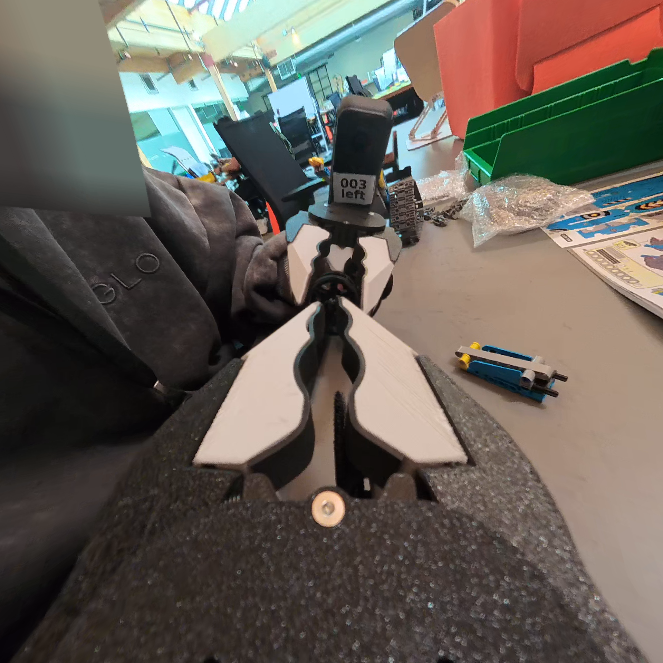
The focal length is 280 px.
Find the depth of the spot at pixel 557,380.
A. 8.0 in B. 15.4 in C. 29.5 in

A

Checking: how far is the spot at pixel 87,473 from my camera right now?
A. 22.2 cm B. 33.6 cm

A

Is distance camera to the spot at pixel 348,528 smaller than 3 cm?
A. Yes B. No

B

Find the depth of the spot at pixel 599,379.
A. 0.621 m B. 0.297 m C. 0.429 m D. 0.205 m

D

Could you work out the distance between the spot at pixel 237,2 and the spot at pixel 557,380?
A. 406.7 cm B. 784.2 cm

B

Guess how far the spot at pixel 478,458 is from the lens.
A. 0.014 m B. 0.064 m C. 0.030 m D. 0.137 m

B

